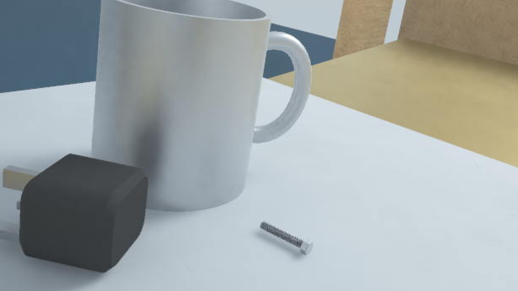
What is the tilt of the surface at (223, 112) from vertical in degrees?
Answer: approx. 0 degrees
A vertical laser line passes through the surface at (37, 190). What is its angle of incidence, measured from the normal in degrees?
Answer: approx. 47 degrees
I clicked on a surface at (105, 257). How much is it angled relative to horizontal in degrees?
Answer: approx. 89 degrees
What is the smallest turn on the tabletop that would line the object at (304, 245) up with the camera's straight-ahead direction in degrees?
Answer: approx. 56 degrees
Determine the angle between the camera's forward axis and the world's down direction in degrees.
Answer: approx. 69 degrees
